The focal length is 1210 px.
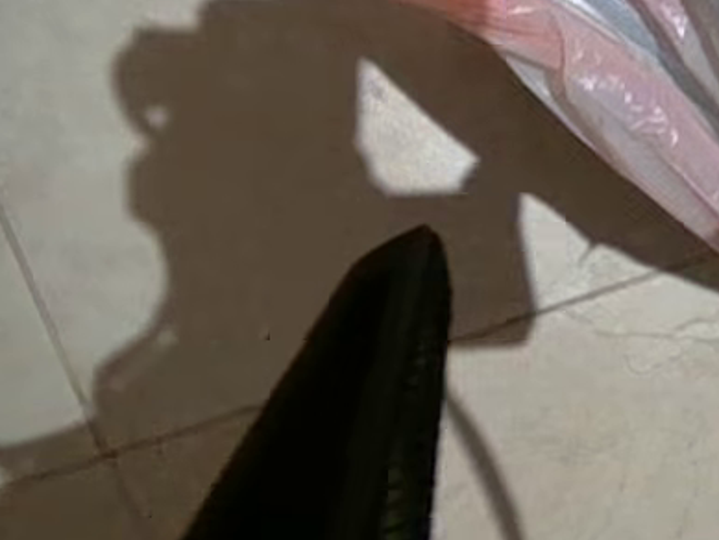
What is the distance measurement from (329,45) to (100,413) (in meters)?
0.16

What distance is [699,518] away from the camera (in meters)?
0.47

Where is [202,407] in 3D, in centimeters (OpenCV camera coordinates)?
(-5.6, 5.2, 46.9)

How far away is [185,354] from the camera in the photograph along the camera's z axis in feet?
1.53

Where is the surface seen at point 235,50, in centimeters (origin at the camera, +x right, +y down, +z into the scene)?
(-4.1, -7.7, 44.5)

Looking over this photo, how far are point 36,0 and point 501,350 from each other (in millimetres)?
203

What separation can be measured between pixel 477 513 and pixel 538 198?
12.7cm

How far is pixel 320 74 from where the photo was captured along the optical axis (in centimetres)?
44.6

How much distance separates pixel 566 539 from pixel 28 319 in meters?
0.22

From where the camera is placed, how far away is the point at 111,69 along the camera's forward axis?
0.45 metres

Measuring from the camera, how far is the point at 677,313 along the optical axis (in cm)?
45.7

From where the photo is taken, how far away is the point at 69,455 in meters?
0.47

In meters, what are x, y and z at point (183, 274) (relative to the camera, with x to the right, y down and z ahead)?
(-0.061, 0.002, 0.460)

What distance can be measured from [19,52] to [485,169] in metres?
0.16

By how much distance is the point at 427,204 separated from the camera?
0.45m

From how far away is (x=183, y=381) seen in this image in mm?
467

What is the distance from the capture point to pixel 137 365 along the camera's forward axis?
0.47m
